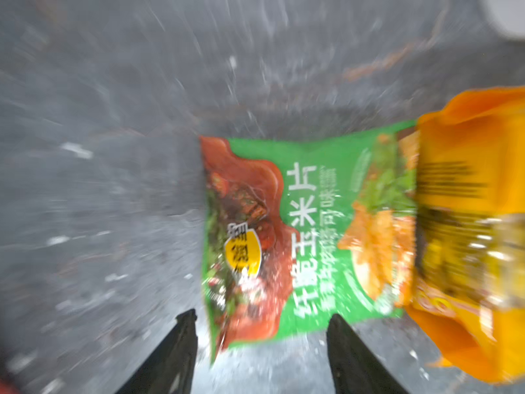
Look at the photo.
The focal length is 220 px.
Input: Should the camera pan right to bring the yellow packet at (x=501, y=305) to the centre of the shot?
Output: Yes.
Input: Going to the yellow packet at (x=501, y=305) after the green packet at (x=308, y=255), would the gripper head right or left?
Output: Right.
